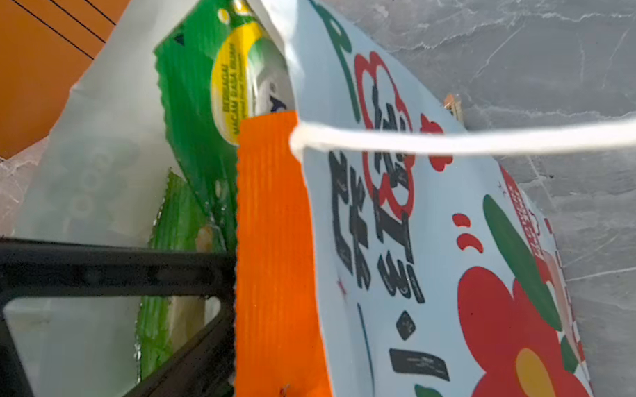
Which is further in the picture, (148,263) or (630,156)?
(630,156)

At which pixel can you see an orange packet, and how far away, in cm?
(276, 265), 10.8 cm

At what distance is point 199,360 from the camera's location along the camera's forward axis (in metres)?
0.112

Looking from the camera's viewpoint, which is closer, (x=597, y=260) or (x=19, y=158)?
(x=597, y=260)

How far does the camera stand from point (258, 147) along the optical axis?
0.114 m

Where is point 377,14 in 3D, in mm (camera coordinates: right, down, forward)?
(65, -179, 502)

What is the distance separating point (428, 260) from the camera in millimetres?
136

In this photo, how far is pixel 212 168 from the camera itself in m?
0.133

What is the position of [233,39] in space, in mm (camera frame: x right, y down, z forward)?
(-22, -40, 133)

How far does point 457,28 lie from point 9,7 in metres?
0.553

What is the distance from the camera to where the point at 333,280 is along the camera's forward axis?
91 millimetres

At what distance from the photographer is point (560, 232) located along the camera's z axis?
317 millimetres

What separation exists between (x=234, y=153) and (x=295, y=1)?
0.040m

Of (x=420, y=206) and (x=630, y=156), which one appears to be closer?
(x=420, y=206)

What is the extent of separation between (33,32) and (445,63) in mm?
550

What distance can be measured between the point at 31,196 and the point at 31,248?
10.0 cm

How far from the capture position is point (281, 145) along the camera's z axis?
113 mm

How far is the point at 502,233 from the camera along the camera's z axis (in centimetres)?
18.6
